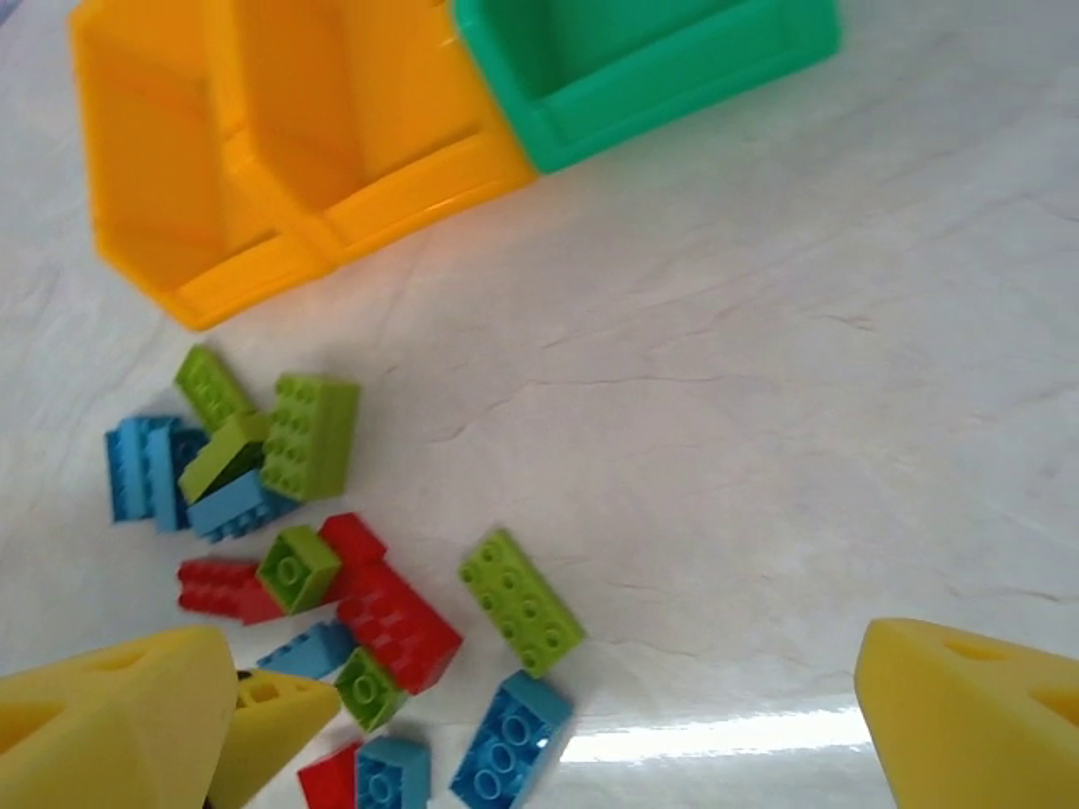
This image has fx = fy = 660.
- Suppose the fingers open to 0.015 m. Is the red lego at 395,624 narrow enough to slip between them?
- No.
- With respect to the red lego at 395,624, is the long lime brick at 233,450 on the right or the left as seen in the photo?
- Left.
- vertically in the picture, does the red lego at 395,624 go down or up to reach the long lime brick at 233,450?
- Up.
